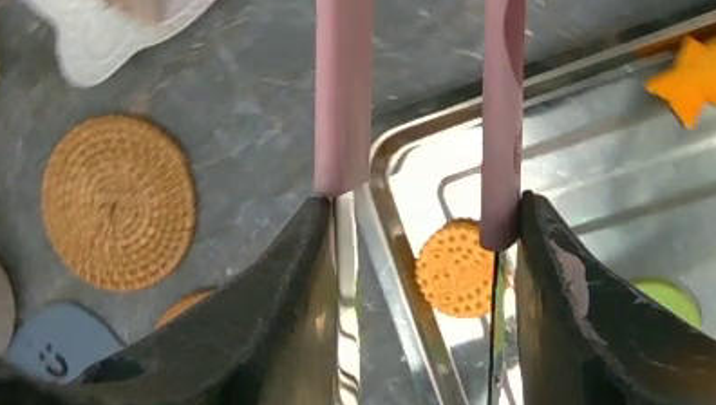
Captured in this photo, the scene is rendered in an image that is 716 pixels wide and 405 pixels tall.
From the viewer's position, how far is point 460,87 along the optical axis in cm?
38.6

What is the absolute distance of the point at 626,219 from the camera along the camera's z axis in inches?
14.61

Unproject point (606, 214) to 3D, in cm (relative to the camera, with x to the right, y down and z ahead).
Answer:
(12.2, 0.6, 37.4)

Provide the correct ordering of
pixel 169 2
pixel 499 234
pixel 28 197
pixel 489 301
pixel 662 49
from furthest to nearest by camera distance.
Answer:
pixel 28 197 → pixel 169 2 → pixel 489 301 → pixel 662 49 → pixel 499 234

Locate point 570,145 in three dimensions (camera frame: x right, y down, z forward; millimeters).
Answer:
(104, -28, 374)

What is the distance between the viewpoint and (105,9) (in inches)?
16.87

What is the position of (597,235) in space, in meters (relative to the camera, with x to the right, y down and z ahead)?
(0.118, 0.016, 0.377)

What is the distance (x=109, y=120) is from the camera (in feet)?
1.47

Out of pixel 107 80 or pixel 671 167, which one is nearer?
pixel 671 167

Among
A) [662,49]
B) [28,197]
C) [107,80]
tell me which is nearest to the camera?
[662,49]

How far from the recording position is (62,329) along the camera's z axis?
485 mm

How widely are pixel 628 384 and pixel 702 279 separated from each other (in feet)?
1.09

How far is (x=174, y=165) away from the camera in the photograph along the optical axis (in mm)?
439

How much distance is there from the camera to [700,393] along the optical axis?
0.203 feet

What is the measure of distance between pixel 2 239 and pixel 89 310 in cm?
6.9

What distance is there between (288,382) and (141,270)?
38.2 centimetres

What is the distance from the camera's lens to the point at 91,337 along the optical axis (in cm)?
47.9

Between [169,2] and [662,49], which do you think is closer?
[662,49]

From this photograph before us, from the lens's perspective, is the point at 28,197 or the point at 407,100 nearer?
the point at 407,100

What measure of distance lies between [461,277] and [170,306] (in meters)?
0.17

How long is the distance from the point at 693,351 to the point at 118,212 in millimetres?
411

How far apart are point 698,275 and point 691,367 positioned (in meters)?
0.32

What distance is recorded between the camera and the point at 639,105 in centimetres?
36.0
